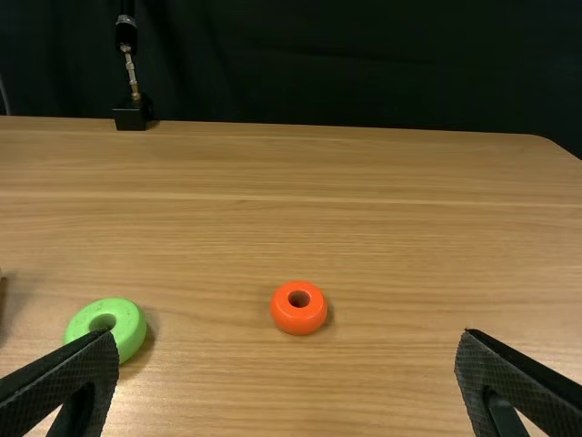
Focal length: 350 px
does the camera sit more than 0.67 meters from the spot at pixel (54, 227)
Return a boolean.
False
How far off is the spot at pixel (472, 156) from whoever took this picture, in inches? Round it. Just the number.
21
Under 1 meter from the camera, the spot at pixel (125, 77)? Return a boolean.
True
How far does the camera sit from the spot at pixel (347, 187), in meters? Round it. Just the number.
0.45
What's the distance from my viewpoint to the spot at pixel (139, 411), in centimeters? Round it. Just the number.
22
